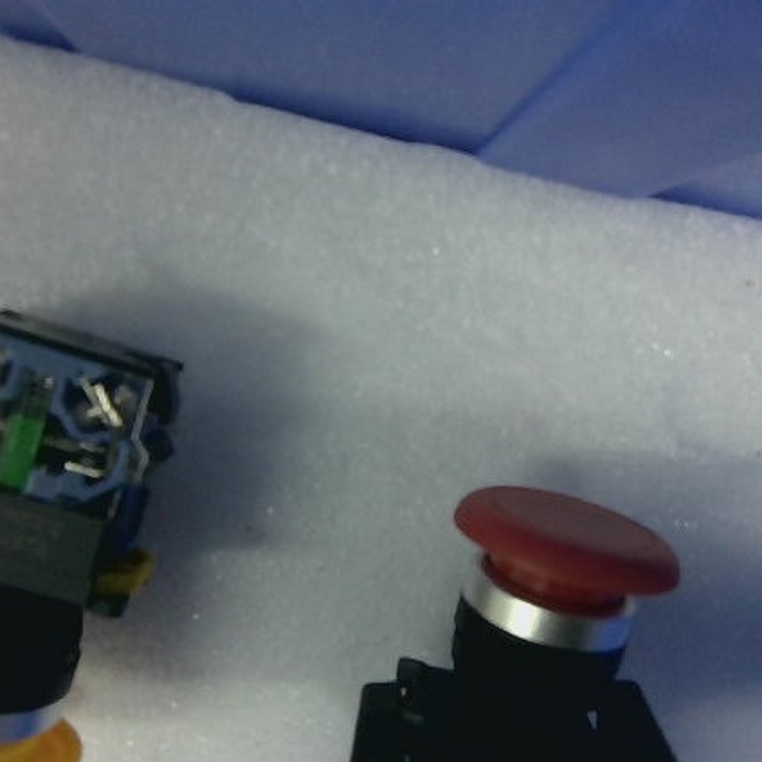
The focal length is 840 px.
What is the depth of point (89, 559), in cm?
12.9
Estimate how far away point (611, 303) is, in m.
0.164
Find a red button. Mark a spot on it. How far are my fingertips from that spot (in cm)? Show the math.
Where the fingertips would meet: at (498, 735), depth ≈ 16.0 cm
Red button: at (566, 553), depth ≈ 13.4 cm
Forward = object depth - fingertip depth = 13.4 - 16.0 = -2.6 cm
Right of the fingertips ≈ 0.9 cm
Down from the fingertips ≈ -3.8 cm
Total distance = √(forward² + right² + down²) = √((-2.6)² + 0.9² + (-3.8)²) = 4.7 cm
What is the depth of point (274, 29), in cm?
11.2
